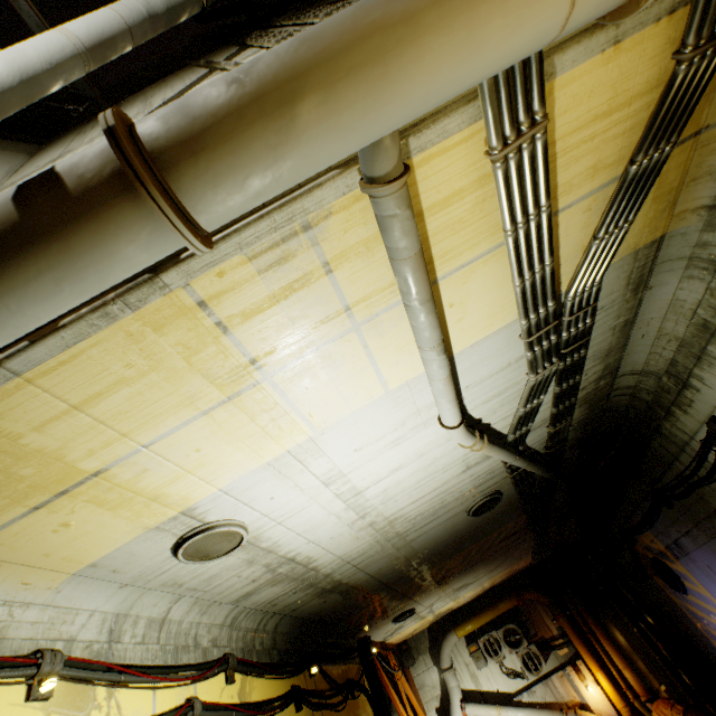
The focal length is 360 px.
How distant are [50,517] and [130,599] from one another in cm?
203

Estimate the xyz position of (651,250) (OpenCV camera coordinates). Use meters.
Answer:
(3.31, -1.22, 4.04)

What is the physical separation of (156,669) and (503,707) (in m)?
14.0

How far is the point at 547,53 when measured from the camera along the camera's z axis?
2.31 meters

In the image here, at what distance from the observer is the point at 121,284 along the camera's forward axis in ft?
7.40

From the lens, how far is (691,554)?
288 inches

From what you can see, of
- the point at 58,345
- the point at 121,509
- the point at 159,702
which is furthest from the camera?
the point at 159,702

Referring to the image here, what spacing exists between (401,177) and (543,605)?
1798 centimetres

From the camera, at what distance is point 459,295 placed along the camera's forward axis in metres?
3.33

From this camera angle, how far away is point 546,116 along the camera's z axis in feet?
7.79

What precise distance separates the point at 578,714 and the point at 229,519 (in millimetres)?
15342

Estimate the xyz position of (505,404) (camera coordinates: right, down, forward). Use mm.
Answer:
(2076, 655, 5051)

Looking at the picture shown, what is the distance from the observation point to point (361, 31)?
1.44 meters

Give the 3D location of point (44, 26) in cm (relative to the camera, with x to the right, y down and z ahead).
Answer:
(-600, -634, 685)

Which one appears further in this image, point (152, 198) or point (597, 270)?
point (597, 270)

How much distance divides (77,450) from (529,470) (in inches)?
260

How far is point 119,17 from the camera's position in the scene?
5188 mm

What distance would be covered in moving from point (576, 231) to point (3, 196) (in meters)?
4.03

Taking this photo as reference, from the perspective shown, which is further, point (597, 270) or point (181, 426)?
point (597, 270)

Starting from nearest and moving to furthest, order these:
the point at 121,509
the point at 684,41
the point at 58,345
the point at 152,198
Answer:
1. the point at 152,198
2. the point at 58,345
3. the point at 684,41
4. the point at 121,509

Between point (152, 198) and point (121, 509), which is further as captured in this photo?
point (121, 509)

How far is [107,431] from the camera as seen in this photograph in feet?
9.15

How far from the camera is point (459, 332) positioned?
12.0 feet
